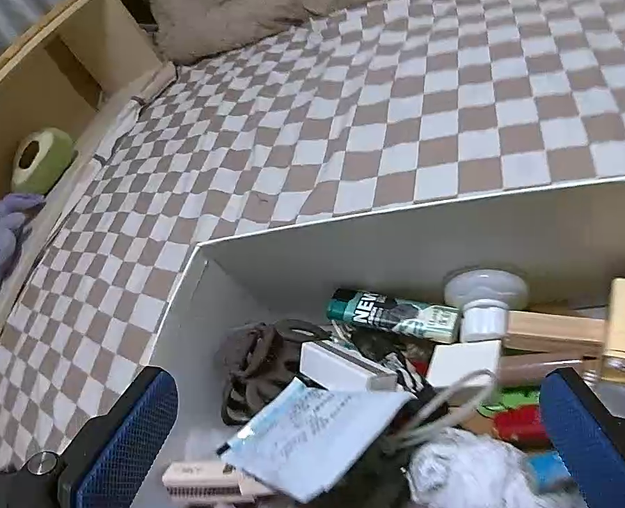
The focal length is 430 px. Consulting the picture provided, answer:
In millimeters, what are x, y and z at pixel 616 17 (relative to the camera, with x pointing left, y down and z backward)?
(-349, -281, -355)

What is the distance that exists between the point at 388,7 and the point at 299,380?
61.8 cm

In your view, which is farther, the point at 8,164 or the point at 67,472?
the point at 8,164

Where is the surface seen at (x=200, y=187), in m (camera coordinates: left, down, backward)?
(0.144, -0.084, -0.533)

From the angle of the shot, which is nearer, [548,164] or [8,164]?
[548,164]

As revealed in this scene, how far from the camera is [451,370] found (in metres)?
0.211

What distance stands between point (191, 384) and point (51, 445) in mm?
283

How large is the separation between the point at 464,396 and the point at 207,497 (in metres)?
0.151

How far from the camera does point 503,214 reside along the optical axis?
0.186 metres

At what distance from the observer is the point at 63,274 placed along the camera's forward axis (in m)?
0.571

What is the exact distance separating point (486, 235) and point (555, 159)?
6.47 inches

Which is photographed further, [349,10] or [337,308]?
[349,10]

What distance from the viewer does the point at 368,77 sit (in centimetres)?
49.7

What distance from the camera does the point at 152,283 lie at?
1.530ft

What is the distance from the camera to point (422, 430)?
183 mm

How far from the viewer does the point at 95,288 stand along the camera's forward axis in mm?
511

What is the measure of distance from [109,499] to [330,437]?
0.109 meters

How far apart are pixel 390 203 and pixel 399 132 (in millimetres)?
94

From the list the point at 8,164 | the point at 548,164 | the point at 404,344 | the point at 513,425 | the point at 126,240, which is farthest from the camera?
the point at 8,164

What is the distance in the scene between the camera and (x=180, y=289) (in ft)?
0.838

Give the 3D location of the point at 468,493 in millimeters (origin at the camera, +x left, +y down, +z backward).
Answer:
(-62, 99, -149)

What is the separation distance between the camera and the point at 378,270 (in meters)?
0.246

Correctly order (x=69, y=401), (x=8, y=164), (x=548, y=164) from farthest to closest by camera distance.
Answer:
(x=8, y=164) → (x=69, y=401) → (x=548, y=164)
